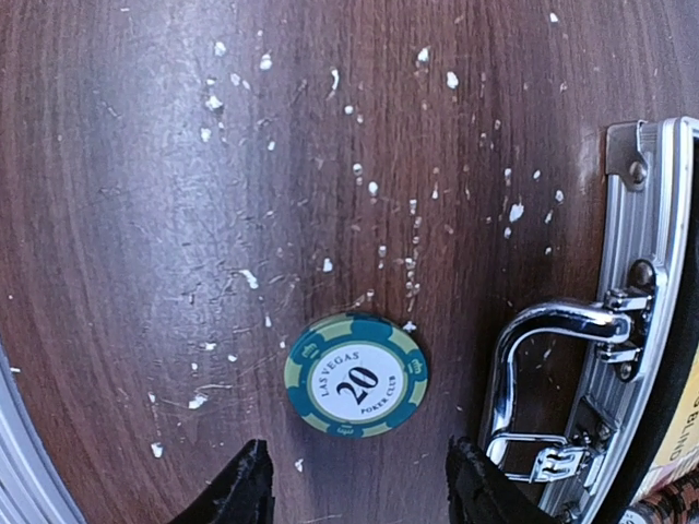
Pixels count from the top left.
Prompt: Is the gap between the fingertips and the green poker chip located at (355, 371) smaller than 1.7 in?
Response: yes

